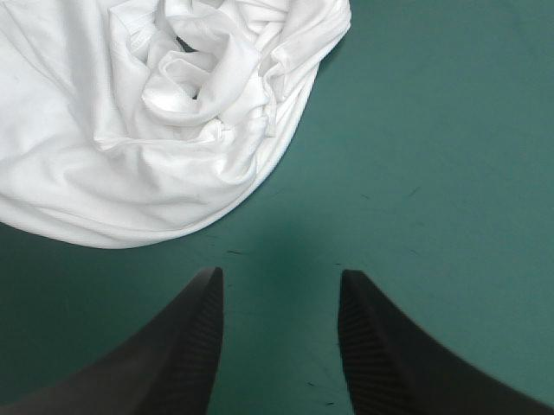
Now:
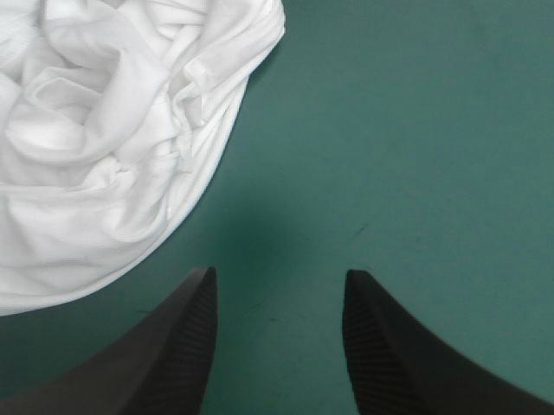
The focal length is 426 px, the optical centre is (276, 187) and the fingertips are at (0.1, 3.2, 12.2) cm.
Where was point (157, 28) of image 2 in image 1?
[247, 25]
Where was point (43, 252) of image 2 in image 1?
[166, 189]
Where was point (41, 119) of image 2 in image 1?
[167, 89]
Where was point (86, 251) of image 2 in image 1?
[198, 189]
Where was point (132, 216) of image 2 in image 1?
[233, 164]
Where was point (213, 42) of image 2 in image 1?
[294, 33]
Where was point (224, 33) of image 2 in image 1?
[303, 25]
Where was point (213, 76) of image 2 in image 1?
[293, 59]
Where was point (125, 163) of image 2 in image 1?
[228, 124]
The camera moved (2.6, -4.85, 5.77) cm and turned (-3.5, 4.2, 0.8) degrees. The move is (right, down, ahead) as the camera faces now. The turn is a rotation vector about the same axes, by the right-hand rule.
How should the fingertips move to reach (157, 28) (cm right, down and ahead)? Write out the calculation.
Same point in image 1: (247, 25)
Lens distortion: small
Corrected for the turn = (247, 25) rotated by (3.5, -4.2, -0.8) degrees = (212, -6)
Parallax in x = 212 - 157 = 55 px
Pixels from centre = 212 - 276 = -64 px
Depth = (focal length * move right - pixels from centre * move ahead) / parallax = (426 * 2.6 - (-64) * 5.77) / 55 = (1107.6 - (-369.28)) / 55 = 1476.88 / 55 = 26.9 cm
Right of the camera: about -7.4 cm
Down from the camera: about -9.9 cm
From the fingertips = (right, down, depth) - fingertips = (-7.4, -9.9, 26.9) - (0.1, 3.2, 12.2) = (-7.5, -13.1, 14.7) cm
Between the fingers? no
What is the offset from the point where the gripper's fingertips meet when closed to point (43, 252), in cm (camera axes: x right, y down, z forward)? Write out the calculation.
Same point in image 1: (166, 189)
Lens distortion: small
Corrected for the turn = (166, 189) rotated by (3.5, -4.2, -0.8) degrees = (132, 164)
Parallax in x = 132 - 43 = 89 px
Pixels from centre = 132 - 276 = -144 px
Depth = (focal length * move right - pixels from centre * move ahead) / parallax = (426 * 2.6 - (-144) * 5.77) / 89 = (1107.6 - (-830.88)) / 89 = 1938.48 / 89 = 21.8 cm
Right of the camera: about -11.7 cm
Down from the camera: about 3.3 cm
From the fingertips = (right, down, depth) - fingertips = (-11.7, 3.3, 21.8) - (0.1, 3.2, 12.2) = (-11.8, 0.1, 9.6) cm
Between the fingers? no
